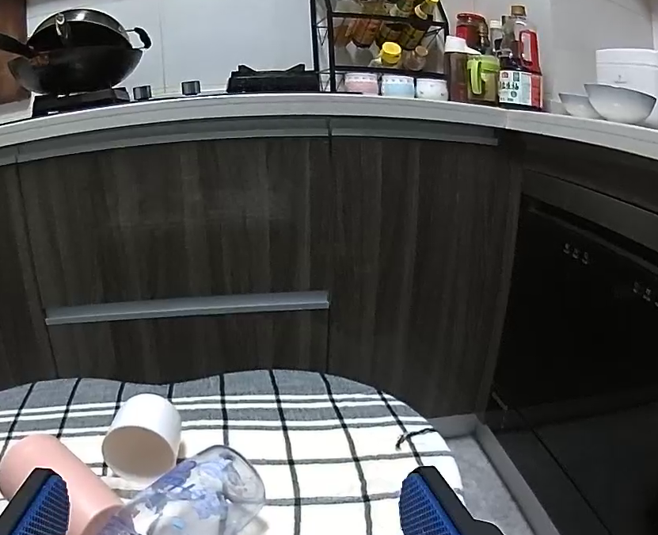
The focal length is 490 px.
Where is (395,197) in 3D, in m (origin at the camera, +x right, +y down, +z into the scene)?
(0.134, -0.139, 0.960)

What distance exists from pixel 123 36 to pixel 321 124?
504 mm

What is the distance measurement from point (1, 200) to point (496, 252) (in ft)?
3.381

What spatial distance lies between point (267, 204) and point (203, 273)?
18.2cm

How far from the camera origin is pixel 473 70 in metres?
1.063

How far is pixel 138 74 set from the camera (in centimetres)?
128.4

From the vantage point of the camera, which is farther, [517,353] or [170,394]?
[517,353]

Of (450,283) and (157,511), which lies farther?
(450,283)

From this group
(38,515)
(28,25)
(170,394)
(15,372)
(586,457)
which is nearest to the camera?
(38,515)

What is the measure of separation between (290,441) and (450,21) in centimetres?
128.8

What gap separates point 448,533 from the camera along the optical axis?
0.085 meters

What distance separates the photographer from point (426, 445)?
1.533 ft

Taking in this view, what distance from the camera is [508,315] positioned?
1.041 m

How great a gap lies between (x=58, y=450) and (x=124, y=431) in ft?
0.202

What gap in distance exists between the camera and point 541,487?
2.850 ft

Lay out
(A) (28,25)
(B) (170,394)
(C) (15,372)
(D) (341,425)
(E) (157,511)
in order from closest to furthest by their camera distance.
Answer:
(E) (157,511)
(D) (341,425)
(B) (170,394)
(C) (15,372)
(A) (28,25)

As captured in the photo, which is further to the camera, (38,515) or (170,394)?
(170,394)

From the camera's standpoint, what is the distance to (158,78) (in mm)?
1303

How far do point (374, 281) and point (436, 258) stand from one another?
0.473ft

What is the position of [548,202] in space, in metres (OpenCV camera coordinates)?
(0.427, -0.136, 0.874)

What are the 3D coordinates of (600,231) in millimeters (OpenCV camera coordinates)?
(459, -75, 730)

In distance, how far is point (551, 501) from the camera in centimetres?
83.0

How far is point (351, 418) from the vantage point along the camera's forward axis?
506mm
